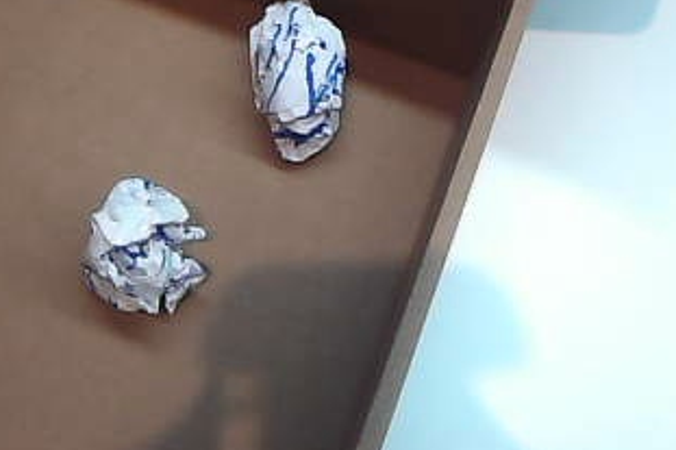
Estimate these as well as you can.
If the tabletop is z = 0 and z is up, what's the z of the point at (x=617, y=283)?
0.0 centimetres.
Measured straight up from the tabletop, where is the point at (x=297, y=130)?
1.9 centimetres.
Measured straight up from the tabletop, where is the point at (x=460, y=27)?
2.7 centimetres.
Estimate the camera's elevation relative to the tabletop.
28.7 centimetres.
